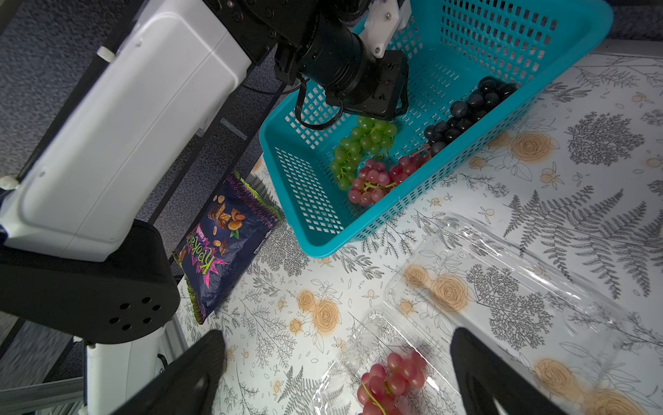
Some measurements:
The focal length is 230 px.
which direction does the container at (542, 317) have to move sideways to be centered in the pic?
Left

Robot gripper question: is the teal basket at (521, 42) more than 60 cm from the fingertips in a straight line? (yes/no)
No

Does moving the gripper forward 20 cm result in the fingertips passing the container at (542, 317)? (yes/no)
Yes

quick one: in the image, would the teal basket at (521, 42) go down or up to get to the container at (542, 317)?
Down

